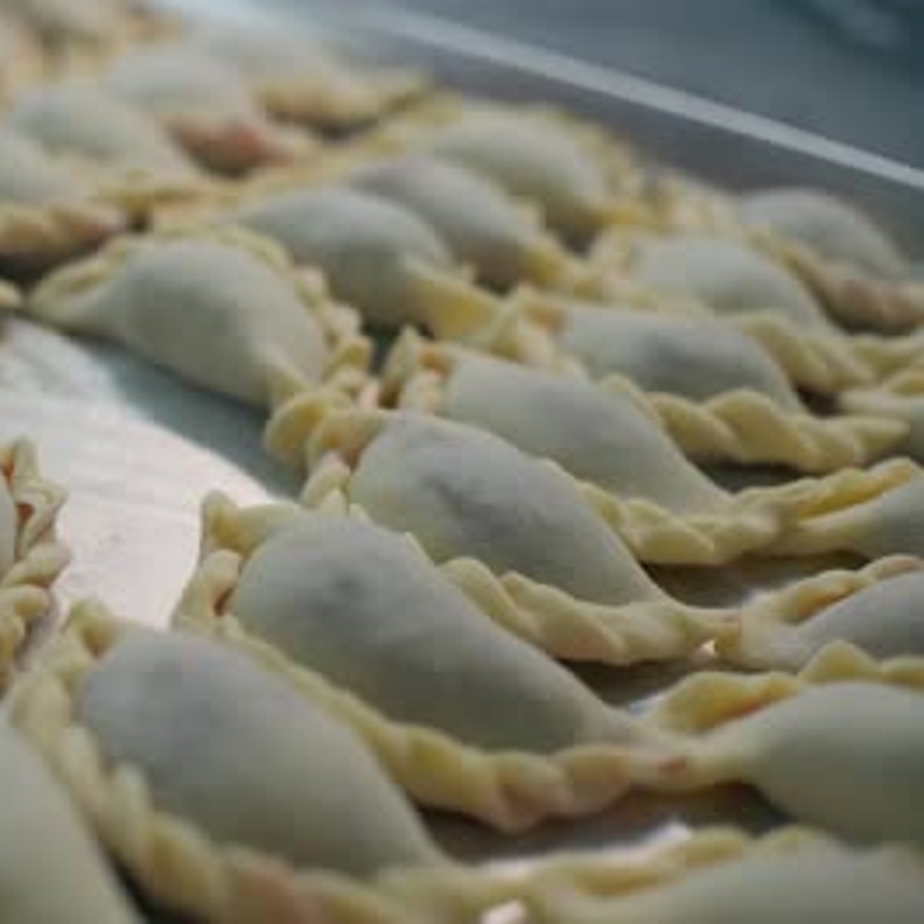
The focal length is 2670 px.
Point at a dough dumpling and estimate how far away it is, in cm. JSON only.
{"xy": [411, 638], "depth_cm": 44.0}
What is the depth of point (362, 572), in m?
0.448
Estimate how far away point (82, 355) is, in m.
0.565
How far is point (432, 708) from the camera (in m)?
0.436
